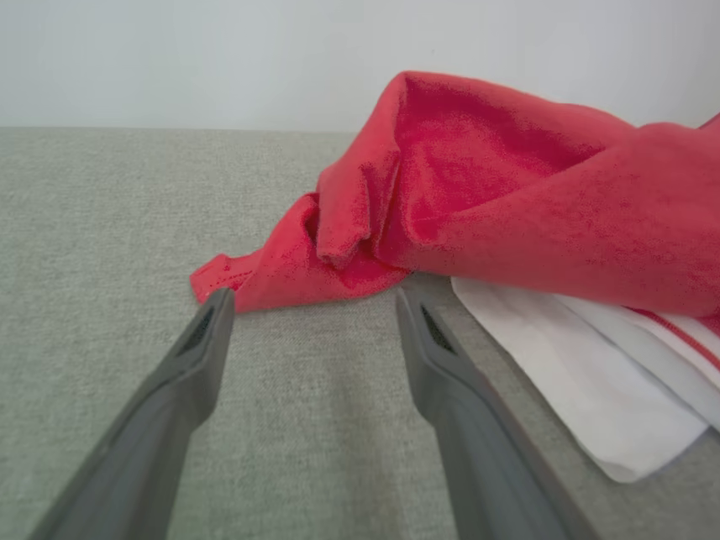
Can you estimate how far the point at (11, 221) is from the point at (622, 420) in inches? Digits only. 10.0
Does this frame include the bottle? No.
Find a pale wall. Give the pixel, then the depth in inches. (108, 35), 13.1 inches
